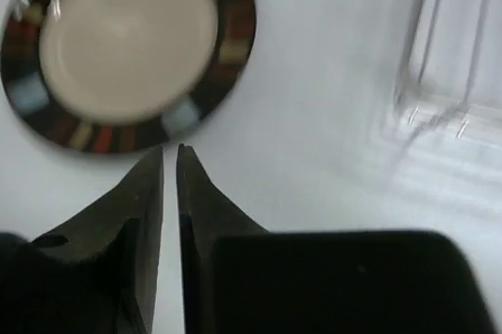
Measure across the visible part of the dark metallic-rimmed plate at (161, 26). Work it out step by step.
True size ≈ 22.3 cm
Endpoints: (1, 73), (254, 0)
Apparent size = √((254 − 1)² + (73 − 0)²) = 263 px
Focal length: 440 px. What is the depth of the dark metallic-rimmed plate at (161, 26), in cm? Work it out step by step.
Distance from the camera = focal length × true size / apparent size = 440 × 22.3 / 263 = 37.3 cm
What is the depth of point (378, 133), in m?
0.30
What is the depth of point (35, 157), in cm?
36.7
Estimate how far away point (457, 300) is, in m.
0.03
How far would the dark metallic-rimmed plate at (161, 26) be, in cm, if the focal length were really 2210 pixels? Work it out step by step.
Distance from the camera = focal length × true size / apparent size = 2210 × 22.3 / 263 = 187.4 cm
